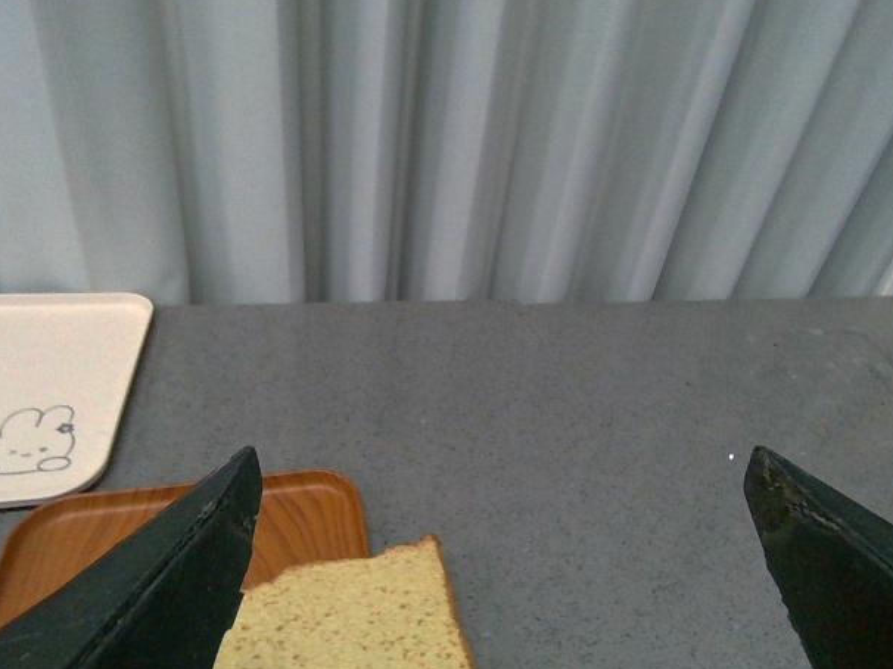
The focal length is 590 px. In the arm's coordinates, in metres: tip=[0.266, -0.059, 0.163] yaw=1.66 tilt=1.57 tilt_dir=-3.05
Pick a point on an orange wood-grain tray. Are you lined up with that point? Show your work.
Orange wood-grain tray: at (311, 520)
Where the gripper would land if lowered straight down: below the picture
Error right in the picture ≈ -0.075 m
Error up in the picture ≈ 0.208 m
Picture right, in the arm's axes = (cos(yaw), sin(yaw)) = (cos(1.66), sin(1.66)) = (-0.089, 0.996)
Picture up, in the arm's axes = (-sin(yaw), cos(yaw)) = (-0.996, -0.089)
Move = error right × picture right + error up × picture up = -0.075 × (-0.089, 0.996) + 0.208 × (-0.996, -0.089) = (-0.200, -0.093) m
New position = tip + move = (0.266, -0.059) + (-0.200, -0.093) = (0.066, -0.152) m
Distance to move = √((-0.200)² + (-0.093)²) = 0.221 m
Lined up (within 0.02 m)? 0.221 ≥ 0.02, so no
